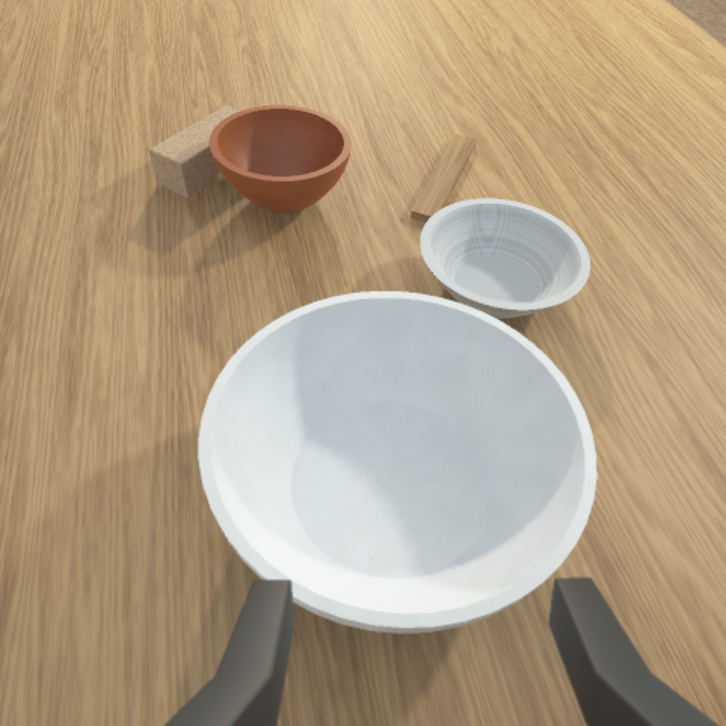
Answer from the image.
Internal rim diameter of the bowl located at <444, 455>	0.139 m
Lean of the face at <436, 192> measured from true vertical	89 degrees
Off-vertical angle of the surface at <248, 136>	24 degrees
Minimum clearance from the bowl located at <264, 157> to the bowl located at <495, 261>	0.059 m
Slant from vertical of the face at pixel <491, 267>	90 degrees
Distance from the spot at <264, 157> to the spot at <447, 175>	0.119 m
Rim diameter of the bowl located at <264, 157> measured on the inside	0.073 m
